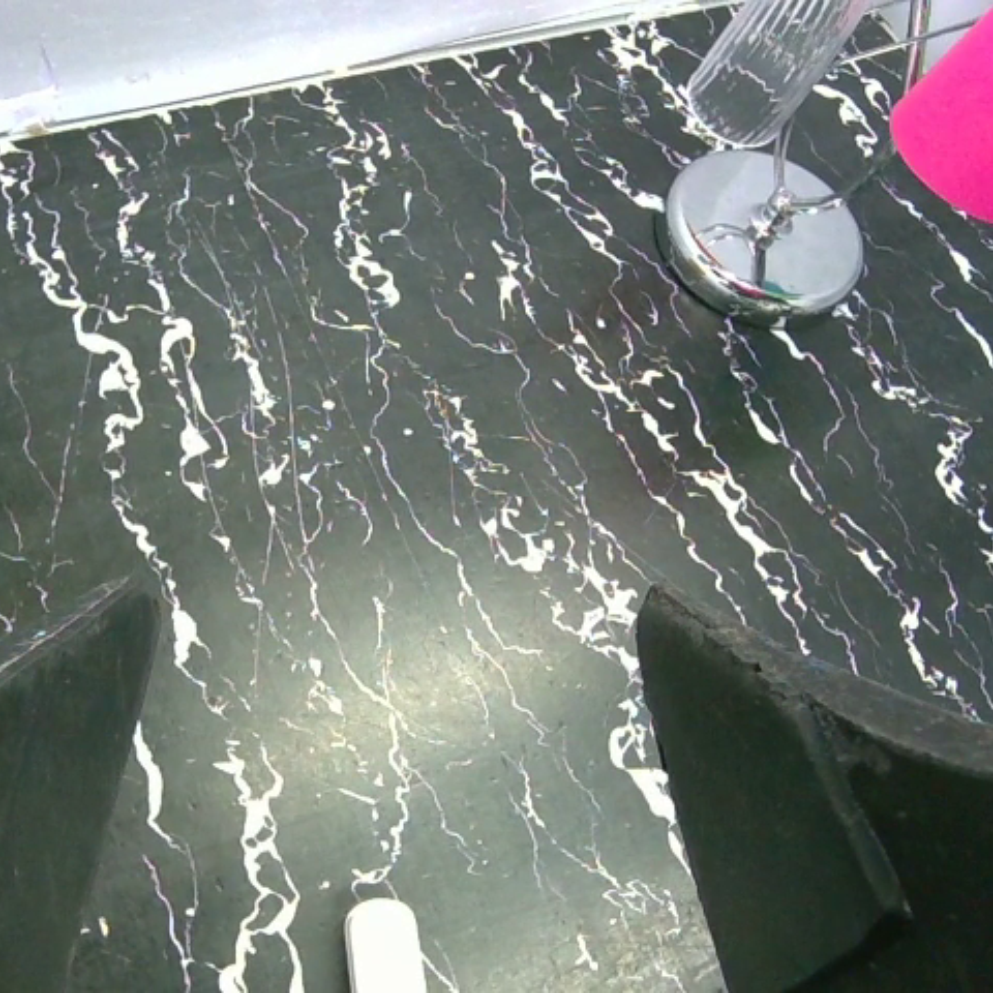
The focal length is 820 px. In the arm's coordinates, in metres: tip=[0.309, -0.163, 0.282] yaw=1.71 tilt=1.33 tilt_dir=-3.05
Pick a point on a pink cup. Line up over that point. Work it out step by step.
Pink cup: pixel (985, 129)
Where the gripper would land: (317, 783)
Gap right in the image: about 0.254 m
Gap up in the image: about 0.237 m
Image right, in the arm's axes = (cos(yaw), sin(yaw)) = (cos(1.71), sin(1.71)) = (-0.139, 0.990)
Image up, in the arm's axes = (-sin(yaw), cos(yaw)) = (-0.990, -0.139)
Move = gap right * image right + gap up * image up = 0.254 * (-0.139, 0.990) + 0.237 * (-0.990, -0.139) = (-0.270, 0.219) m
Target = tip + move = (0.309, -0.163) + (-0.270, 0.219) = (0.039, 0.056) m
Distance to move = sqrt((-0.270)^2 + 0.219^2) = 0.348 m
Lined up before the move (within 0.02 m)? 0.348 >= 0.02, so no
